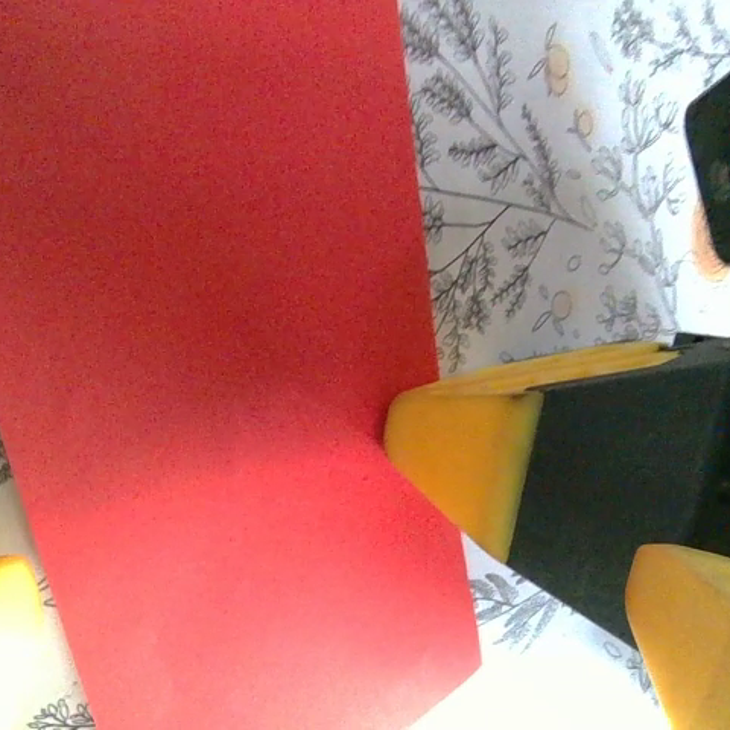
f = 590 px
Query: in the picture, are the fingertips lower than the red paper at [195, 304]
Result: yes
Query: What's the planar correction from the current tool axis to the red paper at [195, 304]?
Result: left: 2.7 cm and up: 3.2 cm
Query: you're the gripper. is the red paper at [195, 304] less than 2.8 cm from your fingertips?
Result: no
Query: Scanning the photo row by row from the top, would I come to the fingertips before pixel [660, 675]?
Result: yes
